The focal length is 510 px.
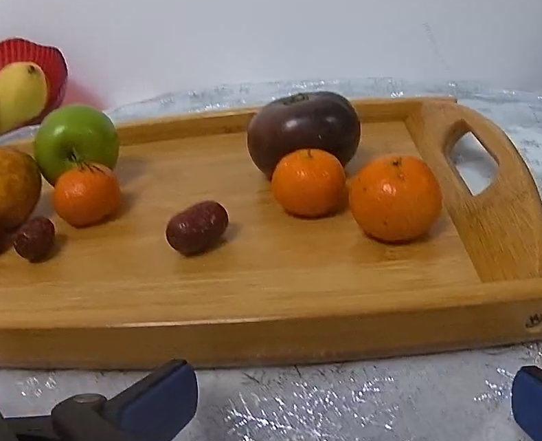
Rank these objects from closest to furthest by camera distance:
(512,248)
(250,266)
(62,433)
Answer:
(62,433) < (512,248) < (250,266)

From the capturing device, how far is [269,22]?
2.174 feet

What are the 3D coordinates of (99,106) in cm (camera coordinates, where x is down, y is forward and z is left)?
(-16.8, 72.5, 26.0)

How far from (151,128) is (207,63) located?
0.32 metres

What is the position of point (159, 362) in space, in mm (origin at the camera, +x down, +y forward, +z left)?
(52, 185, 43)

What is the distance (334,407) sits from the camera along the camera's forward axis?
0.16 meters

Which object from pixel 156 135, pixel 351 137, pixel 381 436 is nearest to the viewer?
pixel 381 436

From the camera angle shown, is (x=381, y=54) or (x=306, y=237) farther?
(x=381, y=54)

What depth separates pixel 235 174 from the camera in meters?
0.33

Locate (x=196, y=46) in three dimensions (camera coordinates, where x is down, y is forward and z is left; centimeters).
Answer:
(-24.0, 68.2, 10.8)

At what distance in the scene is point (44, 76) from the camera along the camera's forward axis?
1.764ft

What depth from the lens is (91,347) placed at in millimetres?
183

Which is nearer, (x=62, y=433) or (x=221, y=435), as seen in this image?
(x=62, y=433)

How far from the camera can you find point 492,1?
625 millimetres

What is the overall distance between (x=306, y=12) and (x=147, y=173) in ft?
1.35

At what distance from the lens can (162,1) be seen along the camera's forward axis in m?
0.66

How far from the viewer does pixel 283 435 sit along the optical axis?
0.16 m

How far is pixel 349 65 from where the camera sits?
2.245 ft

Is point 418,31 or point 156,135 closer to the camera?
point 156,135

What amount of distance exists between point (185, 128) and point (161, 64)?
0.34 m

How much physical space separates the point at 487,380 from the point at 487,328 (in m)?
0.02

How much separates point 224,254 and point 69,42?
0.59 meters

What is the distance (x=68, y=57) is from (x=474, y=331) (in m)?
0.70
